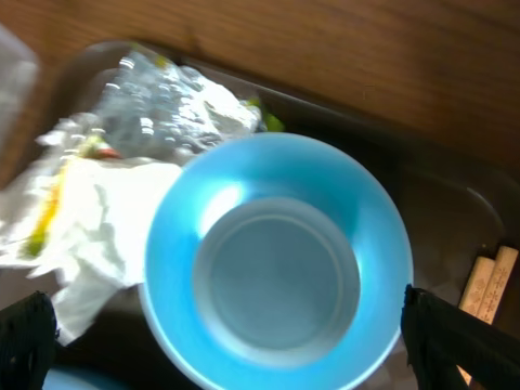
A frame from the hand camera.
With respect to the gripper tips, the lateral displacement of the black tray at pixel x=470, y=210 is 13.4 centimetres right.
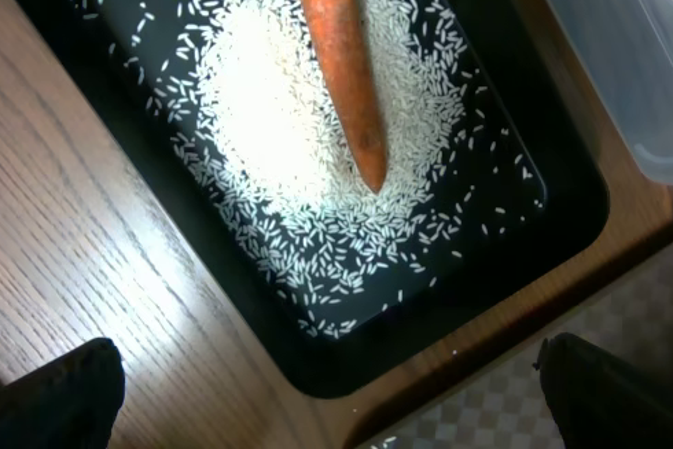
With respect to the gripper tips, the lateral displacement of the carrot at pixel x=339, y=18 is 0.6 centimetres right.
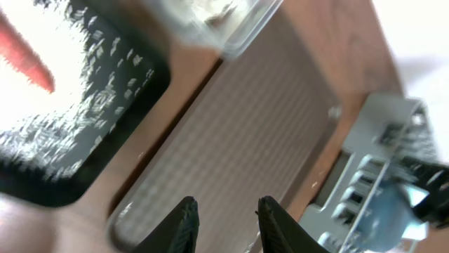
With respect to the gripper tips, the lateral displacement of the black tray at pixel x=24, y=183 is 19.8 centimetres left.
